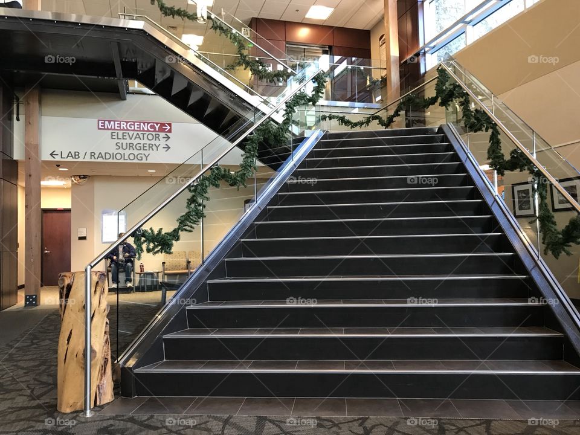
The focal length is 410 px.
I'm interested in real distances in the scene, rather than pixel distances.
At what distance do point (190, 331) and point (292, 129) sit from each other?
3.58 metres

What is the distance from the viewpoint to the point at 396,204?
430 cm

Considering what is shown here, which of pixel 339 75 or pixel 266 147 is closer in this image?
pixel 266 147

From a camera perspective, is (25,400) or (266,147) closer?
(25,400)

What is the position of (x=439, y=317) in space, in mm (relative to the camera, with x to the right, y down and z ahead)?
(1085, 726, 2941)

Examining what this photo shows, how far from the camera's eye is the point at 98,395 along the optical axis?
100.0 inches

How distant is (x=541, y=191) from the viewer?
3.23 meters

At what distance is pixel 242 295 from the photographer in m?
3.34

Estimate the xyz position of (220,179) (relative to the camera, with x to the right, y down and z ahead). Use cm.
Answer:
(-67, -37, 394)

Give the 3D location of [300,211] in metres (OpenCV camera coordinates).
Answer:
(0.12, -0.07, 4.41)

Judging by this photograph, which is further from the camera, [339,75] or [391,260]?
[339,75]

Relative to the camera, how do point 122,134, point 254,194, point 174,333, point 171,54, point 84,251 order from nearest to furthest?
point 174,333 < point 254,194 < point 171,54 < point 122,134 < point 84,251

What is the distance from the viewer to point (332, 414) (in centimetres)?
234

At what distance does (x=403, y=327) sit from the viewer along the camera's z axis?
2947mm

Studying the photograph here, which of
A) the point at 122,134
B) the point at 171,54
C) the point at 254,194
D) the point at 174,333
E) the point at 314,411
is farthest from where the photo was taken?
the point at 122,134

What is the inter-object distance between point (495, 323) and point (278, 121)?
3.89 m

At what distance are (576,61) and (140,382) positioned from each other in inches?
266

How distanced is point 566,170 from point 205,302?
10.0 feet

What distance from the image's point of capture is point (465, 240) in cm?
365

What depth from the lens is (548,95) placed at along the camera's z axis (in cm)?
621

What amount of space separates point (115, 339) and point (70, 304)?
0.41m

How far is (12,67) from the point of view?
22.5 ft

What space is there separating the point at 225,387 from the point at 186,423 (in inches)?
14.8
